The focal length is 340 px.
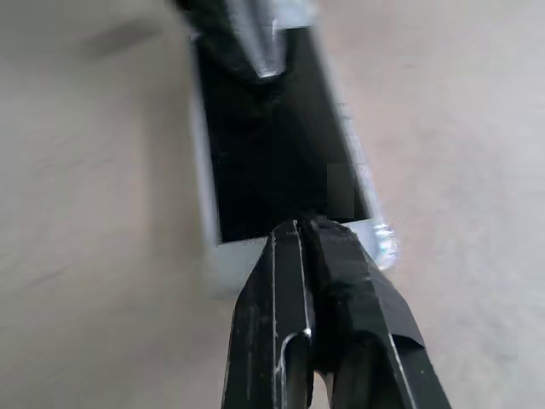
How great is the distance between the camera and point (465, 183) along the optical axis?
0.389 feet

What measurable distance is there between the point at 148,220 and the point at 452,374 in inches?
4.03

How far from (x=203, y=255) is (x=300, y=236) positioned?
0.117 feet

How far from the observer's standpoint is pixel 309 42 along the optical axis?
130 millimetres

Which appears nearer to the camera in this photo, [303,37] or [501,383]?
[501,383]

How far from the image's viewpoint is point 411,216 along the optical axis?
0.367 feet

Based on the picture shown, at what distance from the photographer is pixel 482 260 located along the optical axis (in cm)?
10.9

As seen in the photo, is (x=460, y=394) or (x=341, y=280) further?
(x=460, y=394)

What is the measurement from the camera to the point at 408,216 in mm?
112

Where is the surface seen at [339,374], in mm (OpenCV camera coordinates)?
(13, 31, 61)

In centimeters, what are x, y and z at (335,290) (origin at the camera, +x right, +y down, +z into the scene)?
(1.3, 1.6, 6.3)

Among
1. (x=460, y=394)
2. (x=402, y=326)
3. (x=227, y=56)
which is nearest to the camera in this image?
(x=402, y=326)

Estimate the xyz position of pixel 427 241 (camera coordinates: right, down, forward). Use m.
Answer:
(0.052, 0.012, 0.110)

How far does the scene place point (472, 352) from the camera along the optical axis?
98 mm

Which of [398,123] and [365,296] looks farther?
[398,123]

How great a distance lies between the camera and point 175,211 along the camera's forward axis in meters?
0.108

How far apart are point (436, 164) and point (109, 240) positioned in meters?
0.114

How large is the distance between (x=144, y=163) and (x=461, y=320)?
0.113 m

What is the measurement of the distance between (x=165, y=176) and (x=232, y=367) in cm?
7.4

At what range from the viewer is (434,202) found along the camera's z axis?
0.115 m

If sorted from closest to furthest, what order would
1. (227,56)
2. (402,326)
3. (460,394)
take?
(402,326), (460,394), (227,56)

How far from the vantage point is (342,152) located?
11.4 cm

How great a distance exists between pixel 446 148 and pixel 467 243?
0.035m
